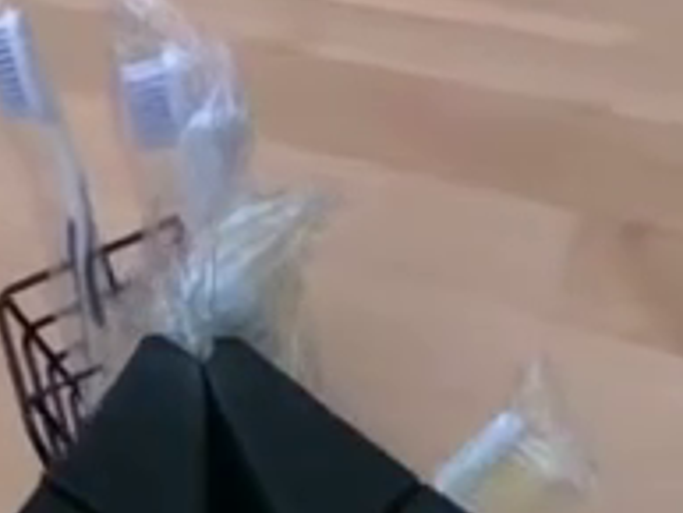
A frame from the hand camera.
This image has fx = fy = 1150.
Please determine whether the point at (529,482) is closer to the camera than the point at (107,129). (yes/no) Yes.
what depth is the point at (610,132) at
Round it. 0.47 m.
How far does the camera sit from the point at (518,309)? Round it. 0.43 m.
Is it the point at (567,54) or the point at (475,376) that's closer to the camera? The point at (475,376).
